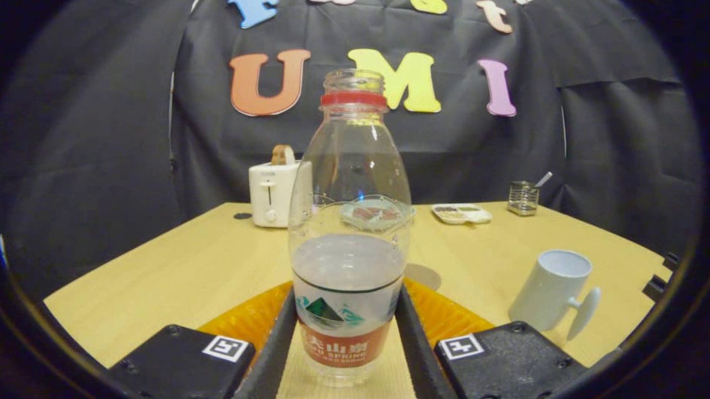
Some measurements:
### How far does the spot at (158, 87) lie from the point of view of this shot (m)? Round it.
0.59m.

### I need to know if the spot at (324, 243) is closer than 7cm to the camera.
Nope.

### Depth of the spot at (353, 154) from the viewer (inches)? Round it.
4in.

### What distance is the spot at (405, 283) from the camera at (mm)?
140mm.

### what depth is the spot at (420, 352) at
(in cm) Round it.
8cm.

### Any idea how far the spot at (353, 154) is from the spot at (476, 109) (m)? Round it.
0.96m.

